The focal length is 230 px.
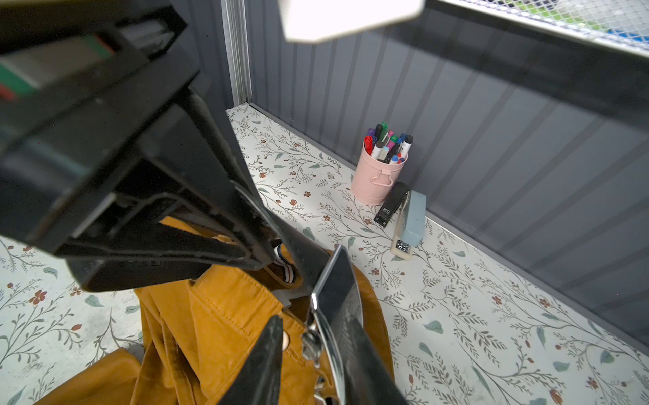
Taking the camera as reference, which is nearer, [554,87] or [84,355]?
[84,355]

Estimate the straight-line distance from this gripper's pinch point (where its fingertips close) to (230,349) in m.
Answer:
0.102

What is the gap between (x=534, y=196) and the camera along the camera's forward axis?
0.404 meters

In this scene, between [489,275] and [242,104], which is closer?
[489,275]

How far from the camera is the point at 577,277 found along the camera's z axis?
1.392ft

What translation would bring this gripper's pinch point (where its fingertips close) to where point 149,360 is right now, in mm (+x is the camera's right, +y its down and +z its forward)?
(-203, 136, 184)

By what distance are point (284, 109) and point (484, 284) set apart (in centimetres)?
65.1

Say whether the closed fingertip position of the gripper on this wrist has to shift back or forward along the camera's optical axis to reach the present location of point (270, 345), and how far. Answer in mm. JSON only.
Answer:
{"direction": "back", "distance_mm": 24}

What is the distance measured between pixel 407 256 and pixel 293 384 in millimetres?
353

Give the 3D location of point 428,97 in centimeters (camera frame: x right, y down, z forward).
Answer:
(21.9, -18.1, 43.7)

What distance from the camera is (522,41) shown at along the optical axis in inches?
12.78

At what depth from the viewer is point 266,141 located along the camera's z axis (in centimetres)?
63.4

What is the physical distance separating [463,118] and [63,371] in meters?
0.690

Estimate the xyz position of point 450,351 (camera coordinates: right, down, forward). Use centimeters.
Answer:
(21.1, 22.1, 35.1)

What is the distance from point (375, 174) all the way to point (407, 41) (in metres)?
0.232

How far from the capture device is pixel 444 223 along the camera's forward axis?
20.23 inches

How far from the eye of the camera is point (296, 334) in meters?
0.152

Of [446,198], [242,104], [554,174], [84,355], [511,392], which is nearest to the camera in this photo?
[84,355]

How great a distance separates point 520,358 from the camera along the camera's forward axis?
35.5cm

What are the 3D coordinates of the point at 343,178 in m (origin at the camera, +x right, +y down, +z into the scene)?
(0.072, -0.049, 0.575)

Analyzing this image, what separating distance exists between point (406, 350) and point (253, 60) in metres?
0.770

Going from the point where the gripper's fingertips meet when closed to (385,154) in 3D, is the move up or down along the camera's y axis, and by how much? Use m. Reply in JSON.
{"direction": "up", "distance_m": 0.130}

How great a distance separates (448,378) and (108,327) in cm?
48.7

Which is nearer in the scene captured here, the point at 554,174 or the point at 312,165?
the point at 554,174

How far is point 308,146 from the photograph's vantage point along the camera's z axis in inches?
25.21

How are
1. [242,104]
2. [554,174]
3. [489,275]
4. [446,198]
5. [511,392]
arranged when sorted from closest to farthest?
[511,392] < [554,174] < [489,275] < [446,198] < [242,104]

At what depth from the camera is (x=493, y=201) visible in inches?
17.72
